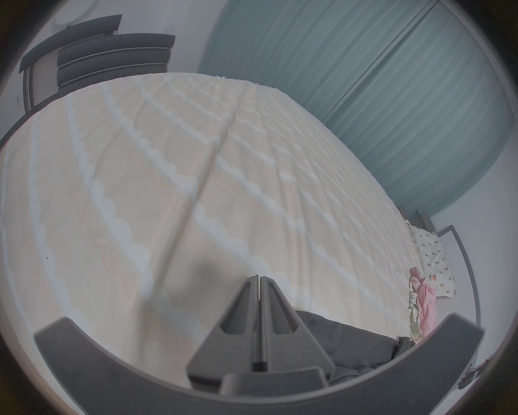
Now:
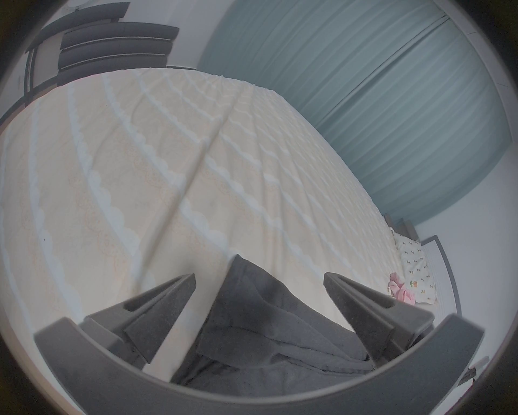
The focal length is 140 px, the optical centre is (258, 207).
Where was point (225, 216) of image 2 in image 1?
[243, 220]
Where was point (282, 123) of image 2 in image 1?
[290, 119]
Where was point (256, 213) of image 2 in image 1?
[276, 215]
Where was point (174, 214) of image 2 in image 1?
[187, 222]
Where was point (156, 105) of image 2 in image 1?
[159, 109]
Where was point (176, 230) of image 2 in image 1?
[190, 241]
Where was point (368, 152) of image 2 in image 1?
[378, 143]
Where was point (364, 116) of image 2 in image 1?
[370, 106]
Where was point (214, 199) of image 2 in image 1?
[230, 202]
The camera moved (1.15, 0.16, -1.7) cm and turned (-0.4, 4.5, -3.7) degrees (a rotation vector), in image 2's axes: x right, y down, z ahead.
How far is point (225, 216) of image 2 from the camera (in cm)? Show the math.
Same point in image 1: (243, 220)
Lens distortion: small
Corrected for the turn = (243, 220) rotated by (0.4, -4.5, 3.7) degrees = (231, 218)
Disparity in x = 231 − 225 = 6 px, too small to triangulate
Depth ≈ 16.6 cm
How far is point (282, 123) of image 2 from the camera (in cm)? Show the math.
Same point in image 1: (290, 119)
Lens distortion: too large to triangulate
Depth ≈ 49.6 cm
